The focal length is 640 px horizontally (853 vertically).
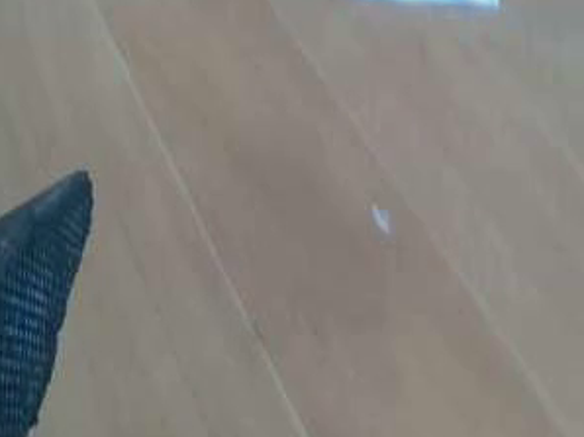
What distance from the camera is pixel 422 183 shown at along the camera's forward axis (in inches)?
18.57

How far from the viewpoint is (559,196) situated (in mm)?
477

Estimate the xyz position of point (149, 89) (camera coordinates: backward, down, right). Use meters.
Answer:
(-0.495, -0.077, -0.113)

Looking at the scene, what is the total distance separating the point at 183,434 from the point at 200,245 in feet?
0.330

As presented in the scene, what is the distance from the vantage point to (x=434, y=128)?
500 millimetres

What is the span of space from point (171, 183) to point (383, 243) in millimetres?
154

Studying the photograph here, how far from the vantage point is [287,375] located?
389 mm

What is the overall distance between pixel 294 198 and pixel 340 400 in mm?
120

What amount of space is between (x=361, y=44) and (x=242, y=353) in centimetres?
24.8

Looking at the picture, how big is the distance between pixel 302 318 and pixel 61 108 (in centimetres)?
22.6

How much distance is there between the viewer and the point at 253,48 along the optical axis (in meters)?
0.529

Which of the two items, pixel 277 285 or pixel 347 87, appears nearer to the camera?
pixel 277 285

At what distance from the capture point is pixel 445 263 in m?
0.438

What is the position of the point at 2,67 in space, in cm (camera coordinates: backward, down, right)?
(-49.4, -9.0, -23.0)

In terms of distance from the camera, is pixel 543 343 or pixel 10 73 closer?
pixel 543 343

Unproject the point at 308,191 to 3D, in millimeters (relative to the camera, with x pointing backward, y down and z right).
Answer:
(-460, -16, 12)

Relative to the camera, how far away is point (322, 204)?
45.4 centimetres

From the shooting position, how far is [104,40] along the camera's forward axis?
0.519 meters

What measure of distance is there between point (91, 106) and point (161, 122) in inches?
2.21

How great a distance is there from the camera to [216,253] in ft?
1.402

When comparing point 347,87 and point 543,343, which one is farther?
point 347,87
